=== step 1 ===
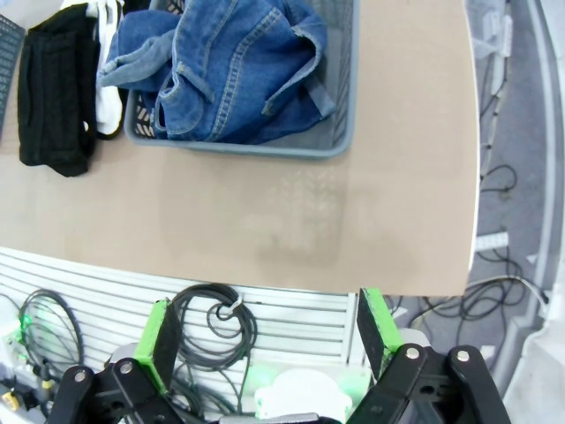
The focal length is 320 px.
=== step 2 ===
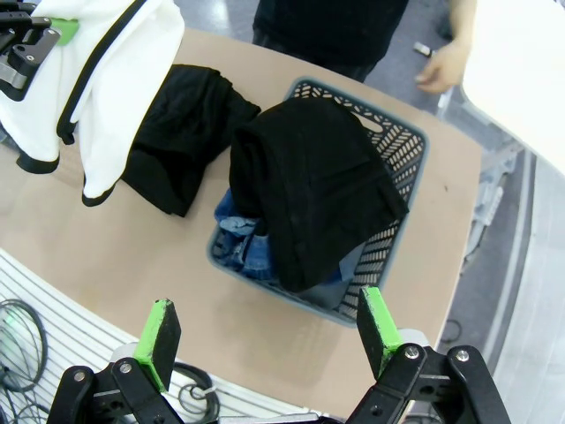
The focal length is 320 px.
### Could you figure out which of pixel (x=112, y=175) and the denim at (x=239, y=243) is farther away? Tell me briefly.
the denim at (x=239, y=243)

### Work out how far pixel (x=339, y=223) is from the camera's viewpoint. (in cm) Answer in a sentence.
Pixel (x=339, y=223) sits about 39.4 centimeters away.

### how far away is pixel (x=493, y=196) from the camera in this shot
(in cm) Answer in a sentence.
I'd estimate 148.2 centimeters.

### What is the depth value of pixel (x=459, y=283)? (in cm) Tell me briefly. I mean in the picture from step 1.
38.8 centimeters or so.

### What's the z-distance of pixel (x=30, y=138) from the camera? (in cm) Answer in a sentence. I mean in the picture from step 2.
That's 21.5 centimeters.

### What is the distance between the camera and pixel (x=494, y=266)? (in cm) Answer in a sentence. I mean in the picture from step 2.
It's roughly 146.8 centimeters from the lens.

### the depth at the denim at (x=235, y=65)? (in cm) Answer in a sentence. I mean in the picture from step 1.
Its depth is about 30.3 centimeters.

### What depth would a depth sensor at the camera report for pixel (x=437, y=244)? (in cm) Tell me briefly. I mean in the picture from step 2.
About 53.8 centimeters.

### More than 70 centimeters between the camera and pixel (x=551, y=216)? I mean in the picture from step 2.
yes

